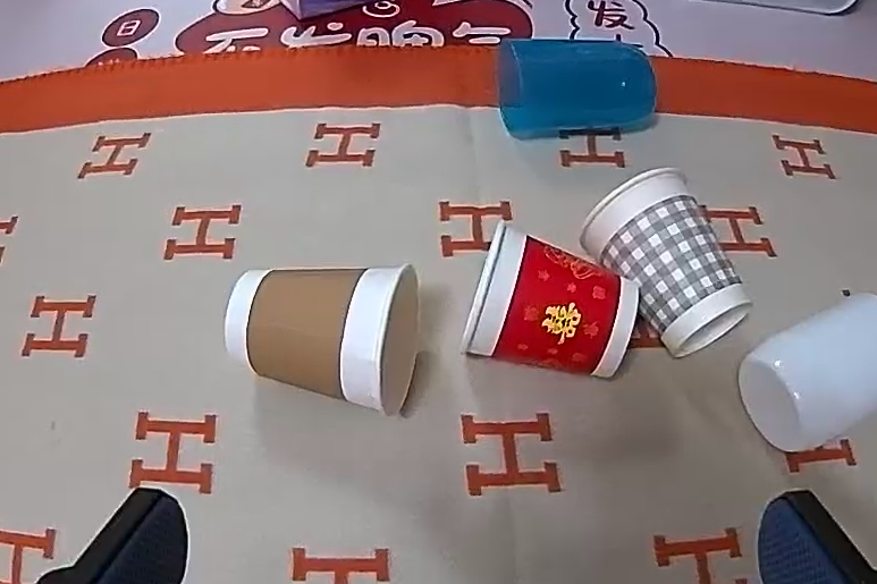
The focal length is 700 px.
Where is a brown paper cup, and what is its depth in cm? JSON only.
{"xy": [338, 333], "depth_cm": 30.9}
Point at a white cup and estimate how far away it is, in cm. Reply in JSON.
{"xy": [842, 364], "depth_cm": 31.8}
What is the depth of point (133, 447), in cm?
33.1
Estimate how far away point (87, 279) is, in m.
0.391
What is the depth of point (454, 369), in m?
0.369
